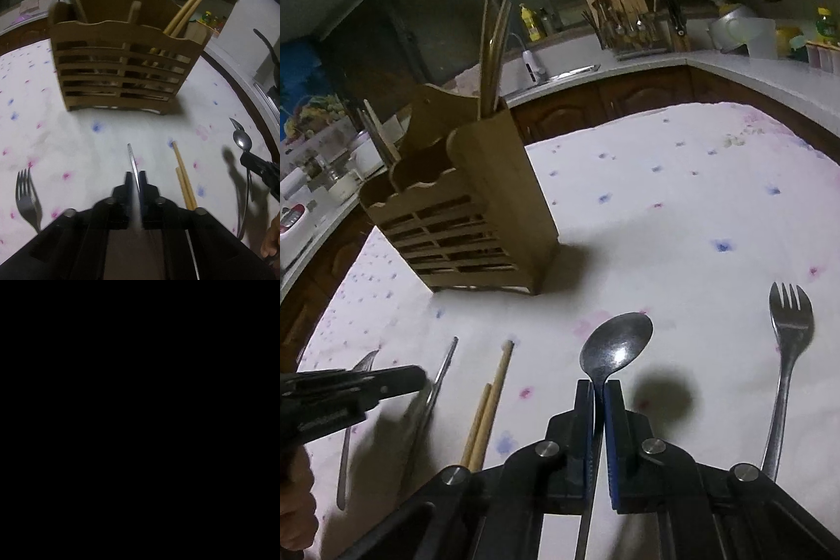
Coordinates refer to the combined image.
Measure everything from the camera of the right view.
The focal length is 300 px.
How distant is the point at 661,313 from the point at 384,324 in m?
0.293

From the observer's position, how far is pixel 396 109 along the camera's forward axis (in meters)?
1.703

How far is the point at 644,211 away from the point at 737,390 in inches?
7.16

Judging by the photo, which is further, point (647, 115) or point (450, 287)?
point (647, 115)

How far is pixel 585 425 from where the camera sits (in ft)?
0.285

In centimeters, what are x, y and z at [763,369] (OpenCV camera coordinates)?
(10.7, 4.5, 12.8)

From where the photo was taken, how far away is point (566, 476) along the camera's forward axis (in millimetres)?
68

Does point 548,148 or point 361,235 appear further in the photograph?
point 361,235

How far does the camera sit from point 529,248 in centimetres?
23.2

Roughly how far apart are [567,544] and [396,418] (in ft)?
0.550

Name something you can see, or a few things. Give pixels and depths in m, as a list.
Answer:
- spoon (616, 345): 0.125 m

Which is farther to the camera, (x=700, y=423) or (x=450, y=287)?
(x=450, y=287)

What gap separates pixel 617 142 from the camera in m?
0.406

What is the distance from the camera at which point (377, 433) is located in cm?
19.6

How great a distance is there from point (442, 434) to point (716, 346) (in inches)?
7.27

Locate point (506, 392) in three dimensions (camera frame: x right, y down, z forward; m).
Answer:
(-0.036, 0.071, 0.183)

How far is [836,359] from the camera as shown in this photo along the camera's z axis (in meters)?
0.109

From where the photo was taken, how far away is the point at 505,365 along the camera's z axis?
0.650 ft
